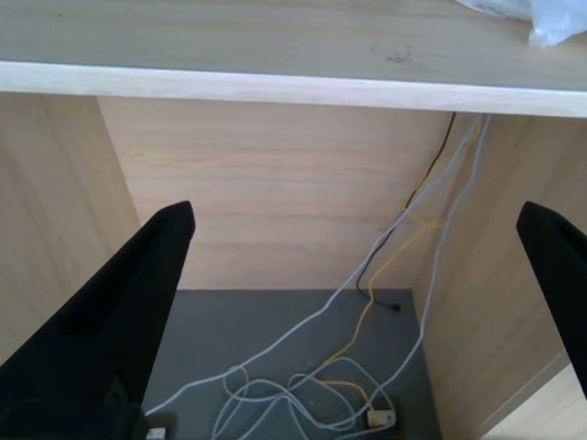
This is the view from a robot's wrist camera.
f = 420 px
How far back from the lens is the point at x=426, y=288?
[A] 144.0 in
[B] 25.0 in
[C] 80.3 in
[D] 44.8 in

[D] 44.8 in

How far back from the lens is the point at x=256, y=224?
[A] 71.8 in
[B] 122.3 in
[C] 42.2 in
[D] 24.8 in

[C] 42.2 in

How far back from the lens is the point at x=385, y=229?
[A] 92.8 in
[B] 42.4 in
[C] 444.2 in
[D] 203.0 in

[B] 42.4 in

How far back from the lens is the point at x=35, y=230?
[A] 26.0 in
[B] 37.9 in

[A] 26.0 in

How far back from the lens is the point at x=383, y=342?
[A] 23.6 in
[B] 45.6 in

[B] 45.6 in

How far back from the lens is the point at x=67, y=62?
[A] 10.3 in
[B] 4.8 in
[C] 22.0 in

[A] 10.3 in

